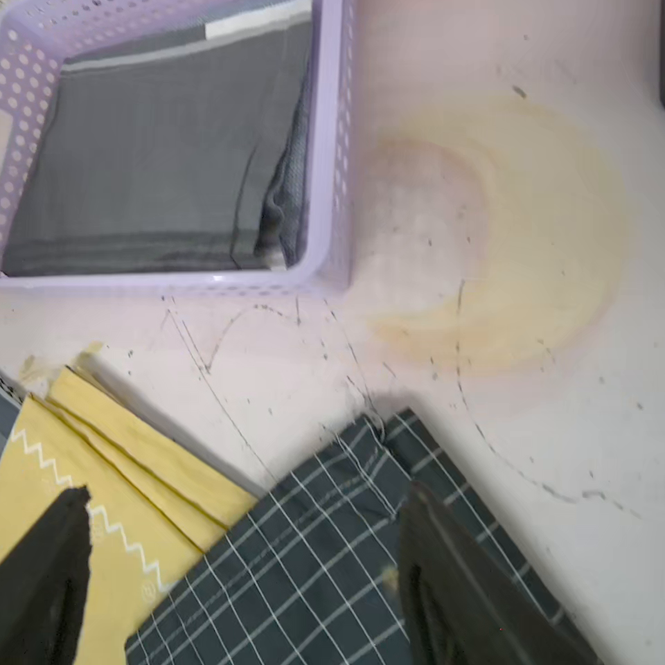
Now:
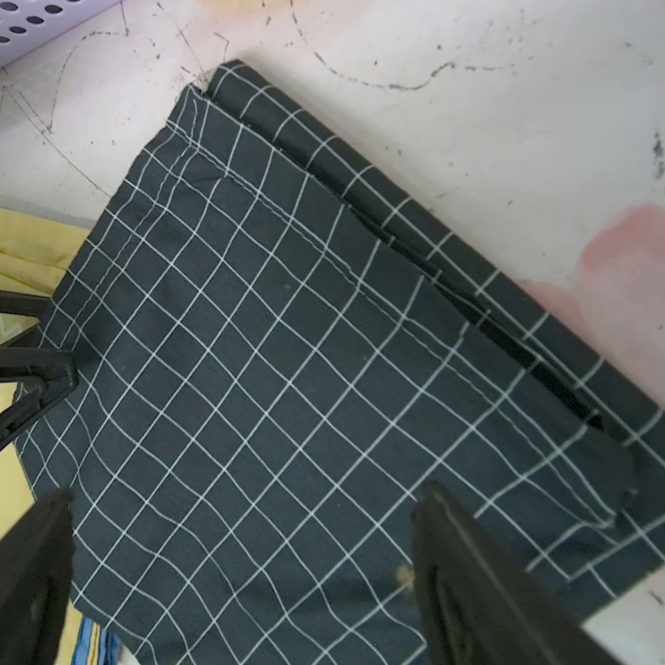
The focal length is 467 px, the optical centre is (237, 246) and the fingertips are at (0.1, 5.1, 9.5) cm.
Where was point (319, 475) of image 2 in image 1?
out of view
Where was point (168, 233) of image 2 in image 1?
[325, 539]
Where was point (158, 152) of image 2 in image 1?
[330, 467]
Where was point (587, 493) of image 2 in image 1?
out of view
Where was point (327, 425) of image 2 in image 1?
out of view
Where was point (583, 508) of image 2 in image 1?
out of view
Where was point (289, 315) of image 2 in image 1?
out of view
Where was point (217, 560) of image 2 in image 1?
out of view
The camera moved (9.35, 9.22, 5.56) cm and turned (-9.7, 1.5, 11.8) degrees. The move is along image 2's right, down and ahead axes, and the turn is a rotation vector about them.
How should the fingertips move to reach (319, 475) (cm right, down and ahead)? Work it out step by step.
Match in image 1: out of view, so can't triangulate
Depth by eye ≈ 17.8 cm
Right of the camera ≈ 3.1 cm
Down from the camera ≈ 8.2 cm
From the fingertips = (right, down, depth) - fingertips = (3.1, 8.2, 17.8) - (0.1, 5.1, 9.5) = (3.0, 3.1, 8.3) cm
Is that point where the fingertips would close? no
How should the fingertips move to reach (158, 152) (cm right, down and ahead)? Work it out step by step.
Match in image 1: (330, 467)
Lens distortion: small, but non-square pixels can throw off triangulation
Depth by eye ≈ 20.9 cm
Right of the camera ≈ -3.5 cm
Down from the camera ≈ -3.9 cm
From the fingertips = (right, down, depth) - fingertips = (-3.5, -3.9, 20.9) - (0.1, 5.1, 9.5) = (-3.6, -9.0, 11.4) cm
Is that point where the fingertips would close? no
